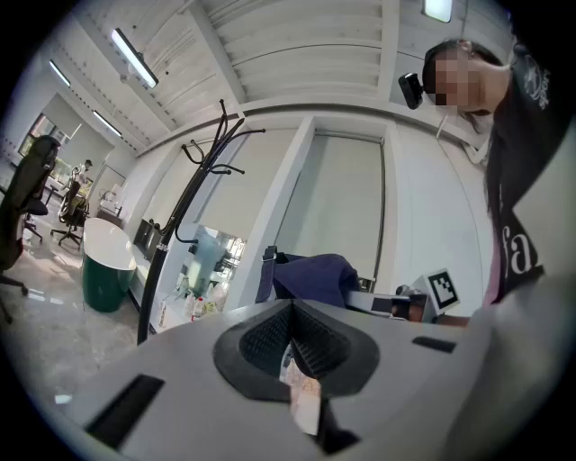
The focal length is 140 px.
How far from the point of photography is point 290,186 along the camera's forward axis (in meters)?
1.076

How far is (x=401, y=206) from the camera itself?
713mm

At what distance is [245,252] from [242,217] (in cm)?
40.8

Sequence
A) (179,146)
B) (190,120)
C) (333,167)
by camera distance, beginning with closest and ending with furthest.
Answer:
(333,167) → (190,120) → (179,146)

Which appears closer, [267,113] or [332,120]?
[332,120]

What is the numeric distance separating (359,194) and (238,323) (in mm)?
1194

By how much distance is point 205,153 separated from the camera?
1.793 metres

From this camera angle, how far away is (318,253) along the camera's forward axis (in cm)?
94.1

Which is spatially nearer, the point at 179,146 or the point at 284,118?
the point at 284,118

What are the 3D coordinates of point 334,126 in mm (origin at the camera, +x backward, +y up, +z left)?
(-1255, 1166, -498)

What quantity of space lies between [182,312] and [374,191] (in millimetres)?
1884

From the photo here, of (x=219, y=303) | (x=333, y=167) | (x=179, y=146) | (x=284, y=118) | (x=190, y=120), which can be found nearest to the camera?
(x=219, y=303)

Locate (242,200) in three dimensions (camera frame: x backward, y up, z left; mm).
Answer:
(-1187, 280, 430)

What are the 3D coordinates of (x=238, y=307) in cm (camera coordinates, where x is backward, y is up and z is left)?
(-72.0, -45.8, 30.7)

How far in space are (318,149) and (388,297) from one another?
1490 mm

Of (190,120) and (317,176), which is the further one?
(190,120)

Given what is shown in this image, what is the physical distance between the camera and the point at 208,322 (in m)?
0.064

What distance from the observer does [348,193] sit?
105.2 cm

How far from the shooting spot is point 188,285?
3.768ft

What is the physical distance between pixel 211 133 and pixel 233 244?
6.500 ft

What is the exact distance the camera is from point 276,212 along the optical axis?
95.3 cm

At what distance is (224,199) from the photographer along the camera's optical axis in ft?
4.075

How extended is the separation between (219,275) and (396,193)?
68.75 inches
